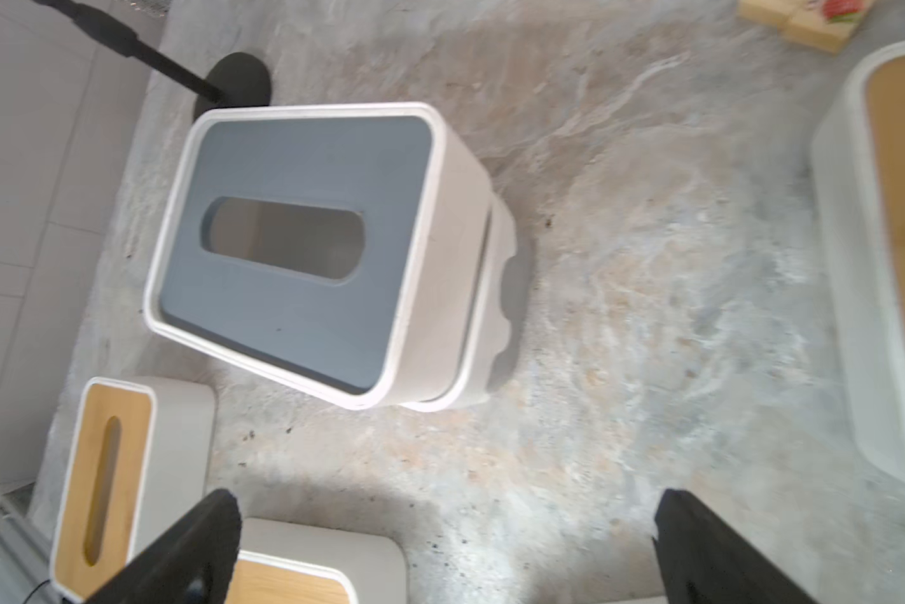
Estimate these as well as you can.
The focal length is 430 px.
Query: how should u move the fingers to reach the small wooden block at x=808, y=30 (side, height, depth)
Round it.
Result: right 21 cm, up 9 cm and forward 22 cm
Query: Lateral offset direction of the grey-lidded white rounded tissue box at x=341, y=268 relative to the TCP: left or right?
Result: left
Query: how far do I still have to push forward to be even with the grey-lidded white rounded tissue box
Round it.
Result: 11 cm
